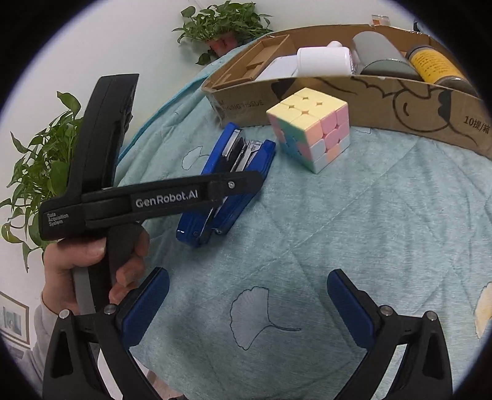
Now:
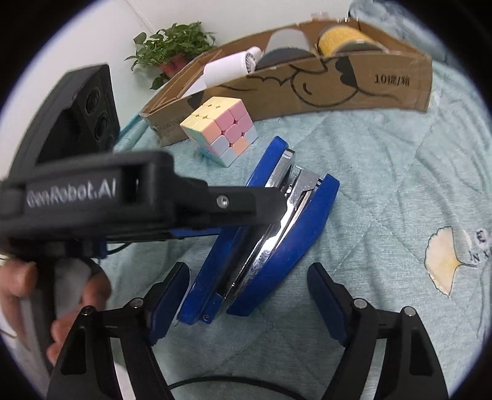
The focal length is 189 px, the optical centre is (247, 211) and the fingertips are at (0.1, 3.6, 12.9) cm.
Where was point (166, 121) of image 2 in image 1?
[236, 102]
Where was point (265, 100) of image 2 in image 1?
[361, 107]
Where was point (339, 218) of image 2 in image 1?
[428, 261]
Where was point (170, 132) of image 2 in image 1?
[237, 115]
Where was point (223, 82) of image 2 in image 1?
[321, 75]
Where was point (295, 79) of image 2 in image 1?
[399, 96]
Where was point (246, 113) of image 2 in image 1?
[347, 118]
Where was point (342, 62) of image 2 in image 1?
[445, 94]
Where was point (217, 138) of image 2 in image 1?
[318, 140]
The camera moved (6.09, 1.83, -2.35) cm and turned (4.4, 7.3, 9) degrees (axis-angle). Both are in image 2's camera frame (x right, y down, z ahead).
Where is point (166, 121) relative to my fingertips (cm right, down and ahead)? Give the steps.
Match in image 1: (236, 102)
Lens distortion: too large to triangulate
Depth by eye ≈ 24.8 cm
Right of the camera ≈ -12.4 cm
Down from the camera ≈ -13.8 cm
Offset = (right, down, depth) - fingertips = (-12.4, -13.8, 24.8) - (0.1, 3.6, 12.9) = (-12.5, -17.4, 11.9) cm
Would the fingertips close on that exact spot? no
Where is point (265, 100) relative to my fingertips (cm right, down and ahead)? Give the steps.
Match in image 1: (361, 107)
Lens distortion: too large to triangulate
Depth by eye ≈ 19.3 cm
Right of the camera ≈ 2.1 cm
Down from the camera ≈ -13.0 cm
Offset = (right, down, depth) - fingertips = (2.1, -13.0, 19.3) - (0.1, 3.6, 12.9) = (2.0, -16.6, 6.4) cm
Would the fingertips close on that exact spot? no
